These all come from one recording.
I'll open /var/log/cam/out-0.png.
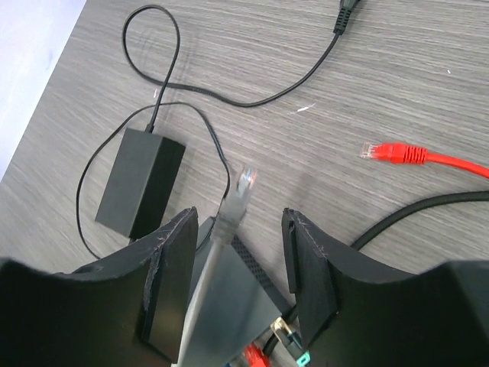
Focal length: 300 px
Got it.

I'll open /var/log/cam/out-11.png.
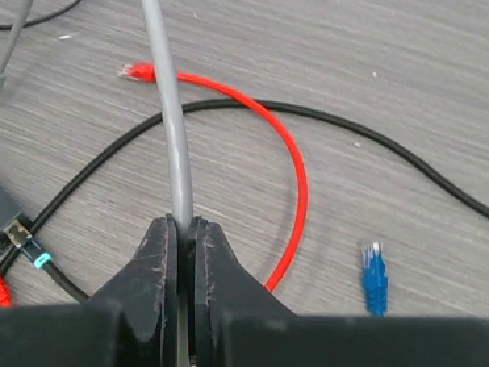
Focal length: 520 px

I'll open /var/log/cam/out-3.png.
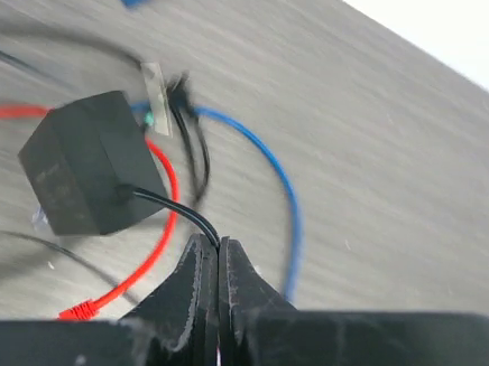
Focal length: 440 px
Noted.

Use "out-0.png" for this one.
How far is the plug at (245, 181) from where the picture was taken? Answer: 15.8 centimetres
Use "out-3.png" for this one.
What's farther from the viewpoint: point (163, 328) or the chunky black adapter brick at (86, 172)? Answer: the chunky black adapter brick at (86, 172)
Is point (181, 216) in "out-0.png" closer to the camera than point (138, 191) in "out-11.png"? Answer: yes
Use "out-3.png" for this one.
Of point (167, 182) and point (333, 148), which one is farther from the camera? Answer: point (333, 148)
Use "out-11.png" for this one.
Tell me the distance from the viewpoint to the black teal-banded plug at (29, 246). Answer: 32.6 centimetres
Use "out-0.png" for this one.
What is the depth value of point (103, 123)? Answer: 38.9 centimetres
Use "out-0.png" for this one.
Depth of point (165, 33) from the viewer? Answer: 36.8 centimetres
